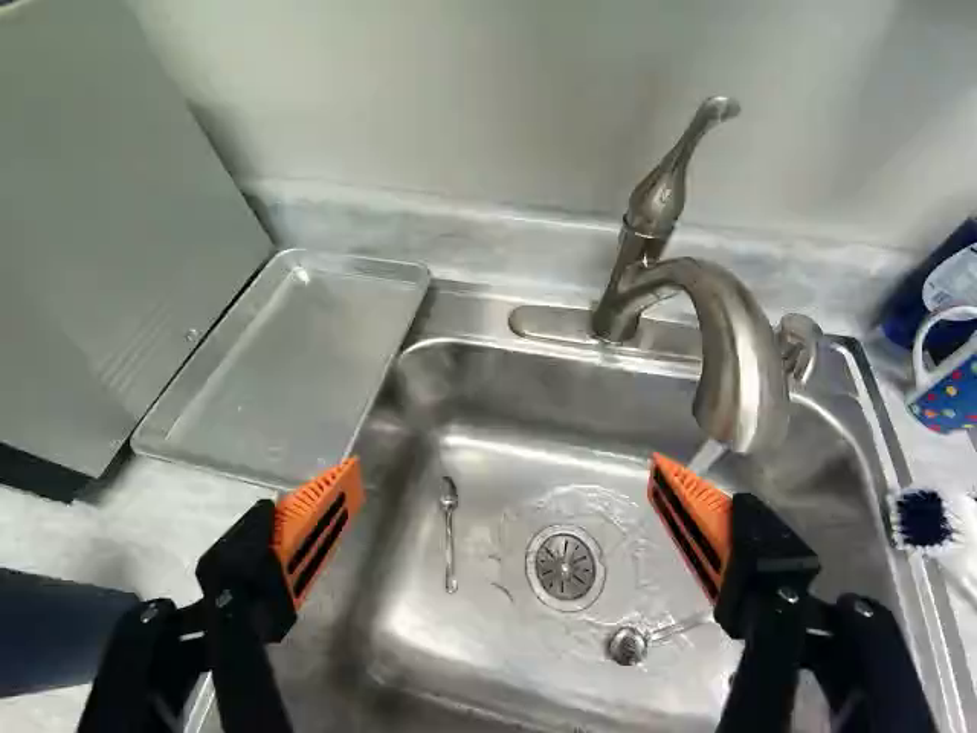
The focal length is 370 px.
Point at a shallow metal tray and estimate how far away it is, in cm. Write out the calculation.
Pixel: (283, 373)
Opposite edges: (216, 474), (379, 258)
Span in pixels = √((379 − 216)² + (474 − 258)²) = 271 px
Physical span ≈ 32.5 cm
Depth = focal length × physical span / span in pixels = 370 × 32.5 / 271 = 44.4 cm
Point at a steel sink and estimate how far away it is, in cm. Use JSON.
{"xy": [489, 658], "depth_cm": 46.6}
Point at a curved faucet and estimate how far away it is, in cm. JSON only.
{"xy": [733, 344], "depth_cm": 21.0}
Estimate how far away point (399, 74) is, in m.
0.365
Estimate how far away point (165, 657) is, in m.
0.097
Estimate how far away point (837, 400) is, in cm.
41.3
